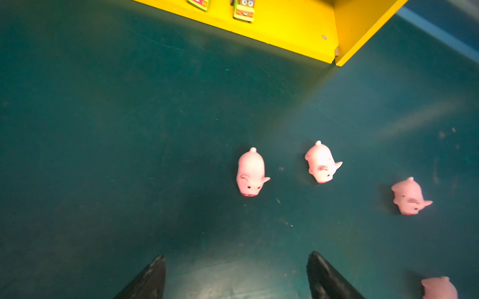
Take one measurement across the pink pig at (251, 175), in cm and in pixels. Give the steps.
True size ≈ 4.3 cm
Opposite edges: (243, 154), (258, 192)
Apparent size = sqrt((258 - 243)^2 + (192 - 154)^2) = 41 px
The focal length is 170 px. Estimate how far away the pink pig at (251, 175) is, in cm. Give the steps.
Depth = focal length * true size / apparent size = 170 * 4.3 / 41 = 17.8 cm
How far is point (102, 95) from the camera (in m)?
0.179
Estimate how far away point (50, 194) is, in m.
0.148
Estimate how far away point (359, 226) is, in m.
0.225
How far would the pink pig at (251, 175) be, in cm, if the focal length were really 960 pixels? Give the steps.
Depth = focal length * true size / apparent size = 960 * 4.3 / 41 = 100.7 cm
